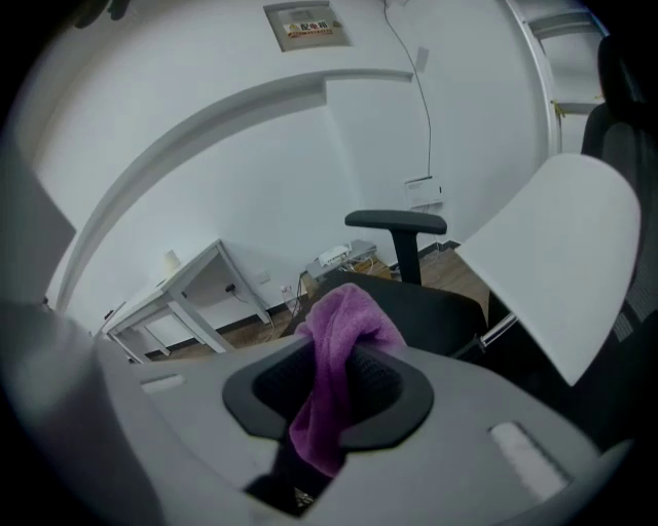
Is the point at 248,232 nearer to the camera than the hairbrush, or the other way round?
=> no hairbrush in this image
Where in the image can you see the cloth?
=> 340,331
